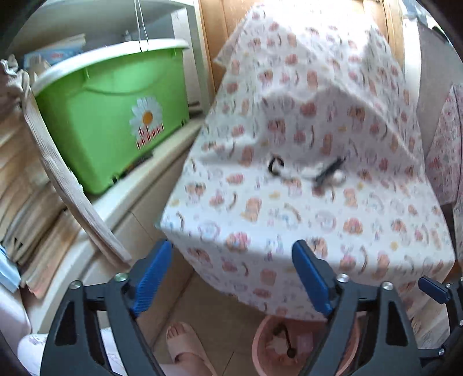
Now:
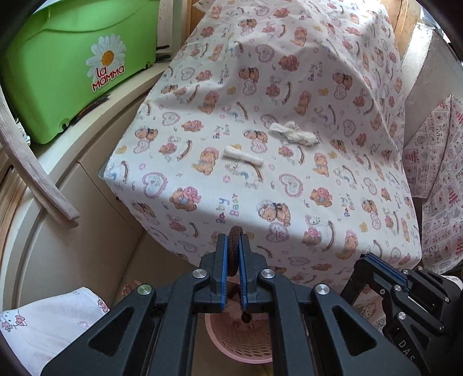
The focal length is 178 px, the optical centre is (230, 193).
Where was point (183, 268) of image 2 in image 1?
[227, 308]
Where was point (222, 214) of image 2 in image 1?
[269, 253]
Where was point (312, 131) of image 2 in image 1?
[339, 168]
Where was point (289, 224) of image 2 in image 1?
[327, 254]
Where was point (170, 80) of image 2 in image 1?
[208, 137]
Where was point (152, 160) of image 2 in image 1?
[204, 211]
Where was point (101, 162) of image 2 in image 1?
[154, 213]
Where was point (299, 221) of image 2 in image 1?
[335, 251]
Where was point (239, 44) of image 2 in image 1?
[263, 98]
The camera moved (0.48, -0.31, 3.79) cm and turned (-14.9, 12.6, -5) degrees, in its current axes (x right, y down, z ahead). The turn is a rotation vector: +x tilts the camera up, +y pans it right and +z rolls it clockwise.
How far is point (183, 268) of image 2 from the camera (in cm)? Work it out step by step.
Same point in image 1: (227, 308)
Lens distortion: too large to triangulate
Estimated depth ≈ 52.3 cm
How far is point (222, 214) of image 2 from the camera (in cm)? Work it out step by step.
Same point in image 1: (269, 253)
Lens distortion: small
Corrected for the turn = (269, 253) rotated by (14.9, -12.6, 5) degrees = (225, 205)
Disparity in y = 205 - 214 = -9 px, too small to triangulate
Estimated depth ≈ 18.3 cm
